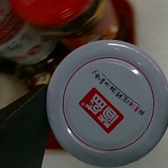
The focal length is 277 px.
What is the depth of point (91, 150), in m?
0.12
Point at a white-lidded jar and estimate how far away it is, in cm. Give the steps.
Position in the image: (108, 102)
Edges: (108, 40), (108, 166)
Size in pixels = 166 − 40 = 126 px
Real size ≈ 5.6 cm
Distance from the camera = focal length × real size / size in pixels = 277 × 5.6 / 126 = 12.3 cm
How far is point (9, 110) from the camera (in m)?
0.10
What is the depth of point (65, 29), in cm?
19.2
